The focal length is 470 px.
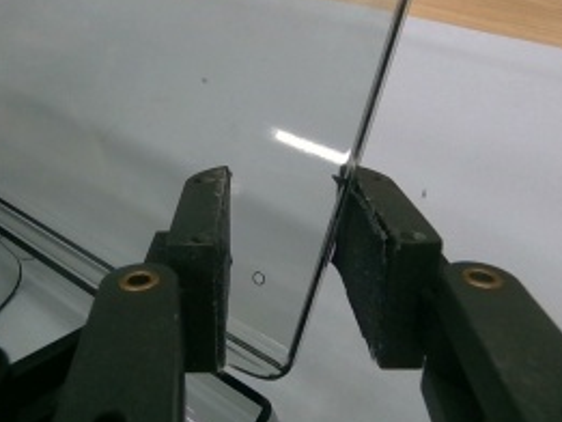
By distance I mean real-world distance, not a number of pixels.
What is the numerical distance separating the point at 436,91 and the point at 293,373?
14.0 centimetres

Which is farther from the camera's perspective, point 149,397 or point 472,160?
point 472,160

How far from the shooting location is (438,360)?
0.074m

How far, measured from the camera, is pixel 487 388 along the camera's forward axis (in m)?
0.057

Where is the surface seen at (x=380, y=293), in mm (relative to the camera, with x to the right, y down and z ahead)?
(16, 14, 78)

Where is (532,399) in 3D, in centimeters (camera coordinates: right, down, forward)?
(2.7, 2.0, 5.1)

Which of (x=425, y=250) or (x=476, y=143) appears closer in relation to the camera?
(x=425, y=250)

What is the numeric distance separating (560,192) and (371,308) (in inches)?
5.07

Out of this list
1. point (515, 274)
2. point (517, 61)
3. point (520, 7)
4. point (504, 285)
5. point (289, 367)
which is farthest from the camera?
point (520, 7)

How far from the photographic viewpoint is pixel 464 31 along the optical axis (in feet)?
0.775

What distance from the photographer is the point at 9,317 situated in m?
0.172

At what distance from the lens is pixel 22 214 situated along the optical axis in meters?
0.148

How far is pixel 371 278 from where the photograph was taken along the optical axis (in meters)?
0.082

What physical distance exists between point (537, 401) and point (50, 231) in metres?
0.136

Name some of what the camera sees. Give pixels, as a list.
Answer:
- lid (125,97)

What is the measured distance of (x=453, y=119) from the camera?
0.203 m

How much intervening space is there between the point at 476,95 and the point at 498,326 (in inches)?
6.74

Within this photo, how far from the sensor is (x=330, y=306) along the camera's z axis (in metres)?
0.162
